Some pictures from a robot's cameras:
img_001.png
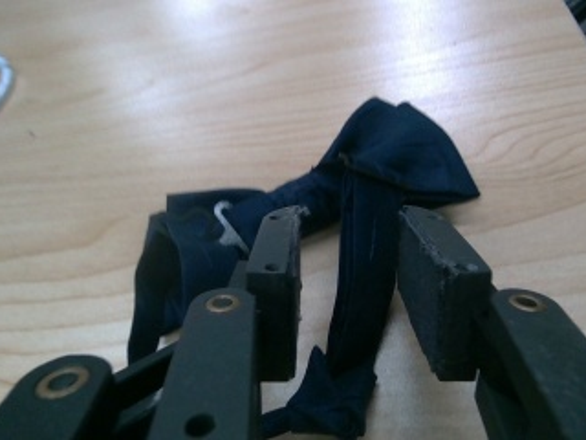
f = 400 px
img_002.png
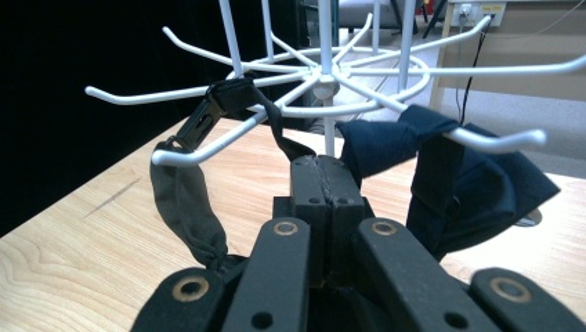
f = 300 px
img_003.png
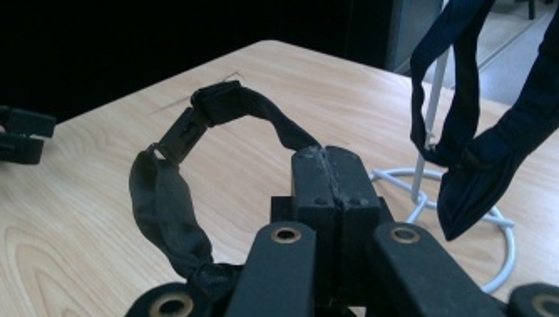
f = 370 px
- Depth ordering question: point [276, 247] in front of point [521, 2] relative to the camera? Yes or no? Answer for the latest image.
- yes
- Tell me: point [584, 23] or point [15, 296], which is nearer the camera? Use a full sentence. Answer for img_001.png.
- When point [584, 23] and point [15, 296] are compared by distance to the camera, the closer is point [15, 296].
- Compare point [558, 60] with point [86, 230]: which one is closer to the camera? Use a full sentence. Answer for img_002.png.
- Of point [558, 60] and point [86, 230], the shallower in depth is point [86, 230].
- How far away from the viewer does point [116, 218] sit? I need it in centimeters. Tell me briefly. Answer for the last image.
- Along the camera's viewing axis, point [116, 218] is 31.7 cm out.
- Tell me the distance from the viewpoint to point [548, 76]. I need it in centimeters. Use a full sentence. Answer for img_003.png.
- From where the picture was taken, point [548, 76] is about 13.4 cm away.
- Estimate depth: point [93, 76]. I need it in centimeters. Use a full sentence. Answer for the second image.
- Relative to the camera, point [93, 76] sits at a depth of 99.3 cm.
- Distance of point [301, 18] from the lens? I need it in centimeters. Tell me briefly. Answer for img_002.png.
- The range from the camera to point [301, 18] is 133.0 cm.
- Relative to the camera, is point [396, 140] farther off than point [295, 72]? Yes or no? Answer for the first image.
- no
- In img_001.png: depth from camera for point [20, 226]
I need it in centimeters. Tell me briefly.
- The camera's distance to point [20, 226] comes out to 18.4 cm.
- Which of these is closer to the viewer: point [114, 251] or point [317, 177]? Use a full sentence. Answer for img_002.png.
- Between point [114, 251] and point [317, 177], the one that comes first in depth is point [317, 177].
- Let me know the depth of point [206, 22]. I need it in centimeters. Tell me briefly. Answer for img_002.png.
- In camera coordinates, point [206, 22] has a depth of 127.6 cm.
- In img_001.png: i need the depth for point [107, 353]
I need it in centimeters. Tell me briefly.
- The z-distance from the camera to point [107, 353] is 13.5 cm.
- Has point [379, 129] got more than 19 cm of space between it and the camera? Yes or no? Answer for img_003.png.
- yes
